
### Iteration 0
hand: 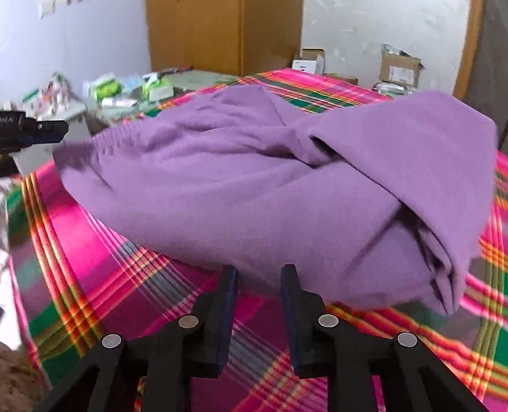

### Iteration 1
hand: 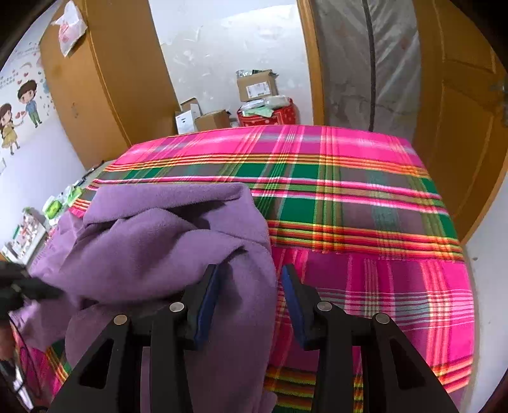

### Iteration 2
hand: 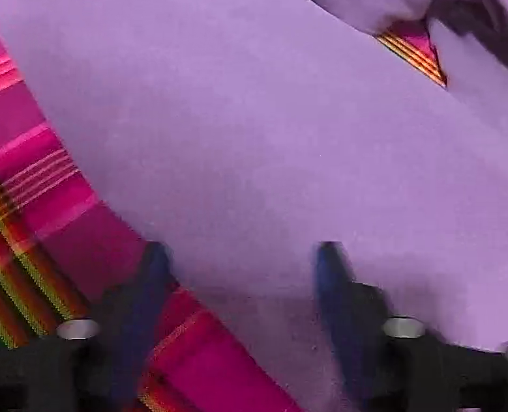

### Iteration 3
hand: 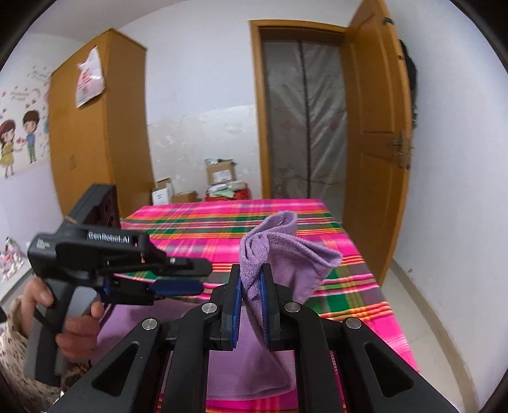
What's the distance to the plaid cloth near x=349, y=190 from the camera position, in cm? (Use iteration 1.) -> 21 cm
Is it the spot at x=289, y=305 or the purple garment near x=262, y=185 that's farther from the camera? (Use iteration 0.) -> the purple garment near x=262, y=185
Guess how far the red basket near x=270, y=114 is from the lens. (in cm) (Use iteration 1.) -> 87 cm
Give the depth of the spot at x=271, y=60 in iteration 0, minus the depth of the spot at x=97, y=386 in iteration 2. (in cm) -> 116 cm
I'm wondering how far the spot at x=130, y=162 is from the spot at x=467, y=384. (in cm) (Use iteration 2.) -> 12 cm
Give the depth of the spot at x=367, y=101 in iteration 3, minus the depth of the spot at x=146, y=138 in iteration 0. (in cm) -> 73 cm
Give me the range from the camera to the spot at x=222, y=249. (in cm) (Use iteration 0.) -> 17 cm
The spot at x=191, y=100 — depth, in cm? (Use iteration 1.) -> 117 cm
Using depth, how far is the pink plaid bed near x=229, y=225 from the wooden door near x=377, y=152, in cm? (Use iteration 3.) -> 107 cm
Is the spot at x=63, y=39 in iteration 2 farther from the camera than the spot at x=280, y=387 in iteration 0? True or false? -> true
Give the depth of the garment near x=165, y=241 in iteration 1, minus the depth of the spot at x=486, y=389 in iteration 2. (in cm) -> 6 cm
